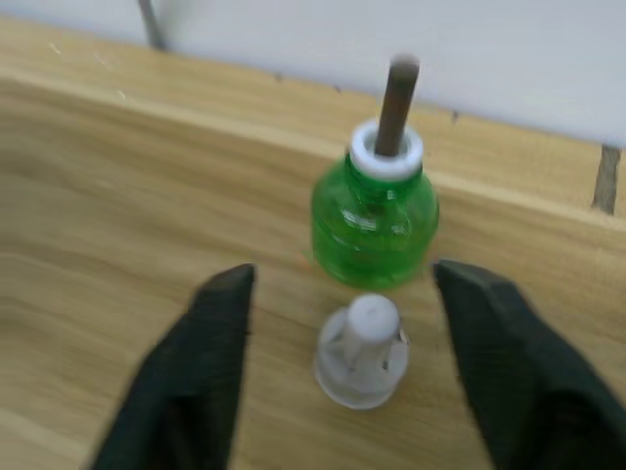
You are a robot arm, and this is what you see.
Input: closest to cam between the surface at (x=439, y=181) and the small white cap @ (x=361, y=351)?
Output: small white cap @ (x=361, y=351)
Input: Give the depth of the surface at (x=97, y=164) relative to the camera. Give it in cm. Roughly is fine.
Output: 17
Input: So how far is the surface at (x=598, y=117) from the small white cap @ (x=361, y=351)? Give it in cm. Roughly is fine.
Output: 17
